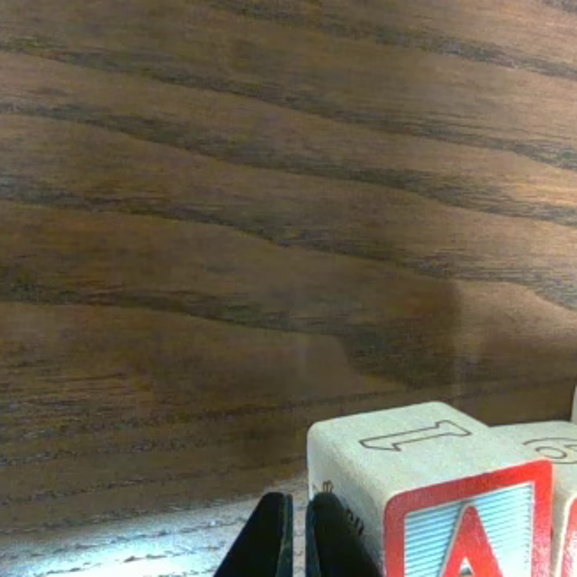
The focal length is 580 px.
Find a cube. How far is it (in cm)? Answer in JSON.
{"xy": [442, 487], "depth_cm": 8.0}
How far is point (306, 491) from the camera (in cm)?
10.8
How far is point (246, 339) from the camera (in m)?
0.099
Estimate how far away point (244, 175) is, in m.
0.094
